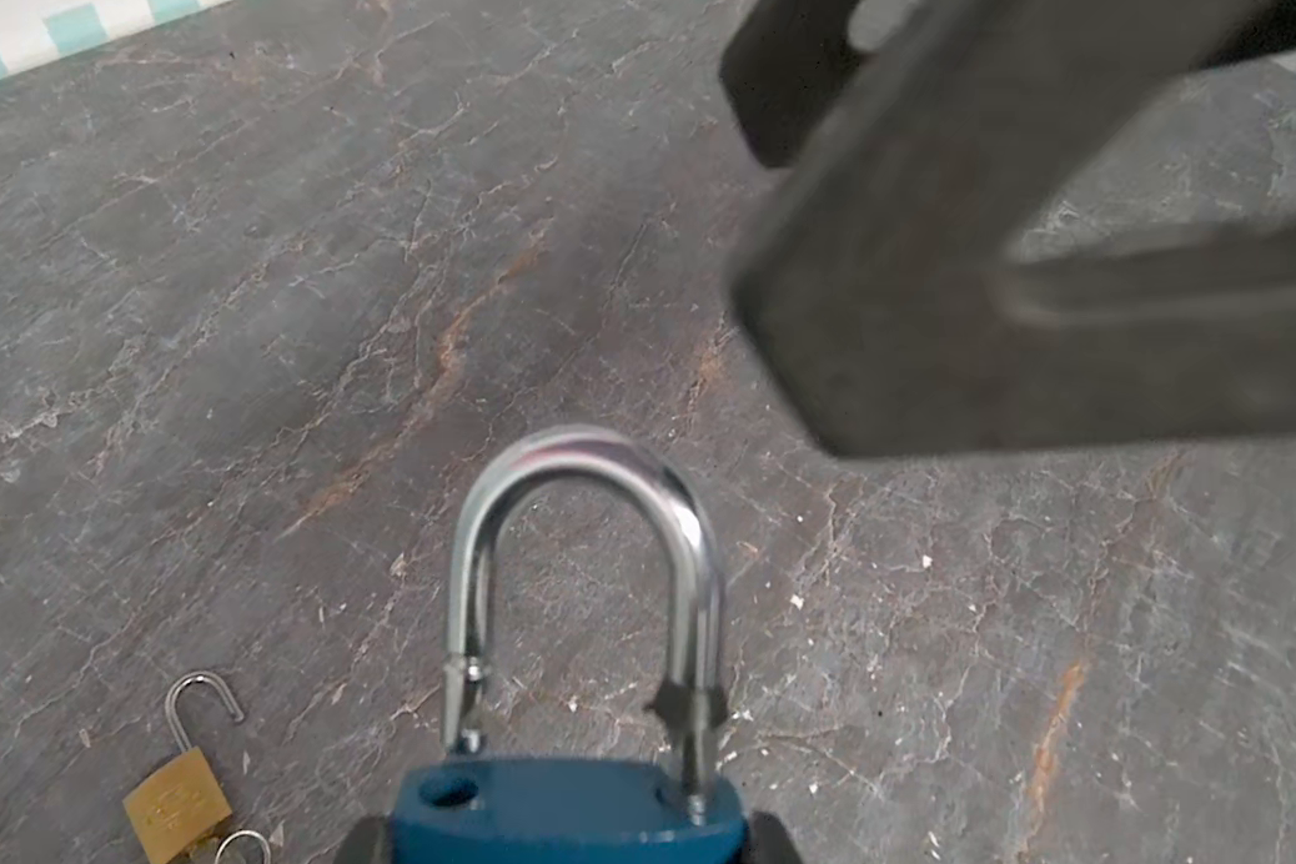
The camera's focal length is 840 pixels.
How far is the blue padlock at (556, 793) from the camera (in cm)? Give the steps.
Physical size ≈ 3.7 cm
Opposite edges: (400, 793), (736, 793)
Size in pixels = 736 − 400 = 336 px
Distance from the camera = focal length × physical size / size in pixels = 840 × 3.7 / 336 = 9.2 cm
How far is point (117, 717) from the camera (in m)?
0.28
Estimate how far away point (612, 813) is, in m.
0.09
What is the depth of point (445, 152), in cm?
43.9
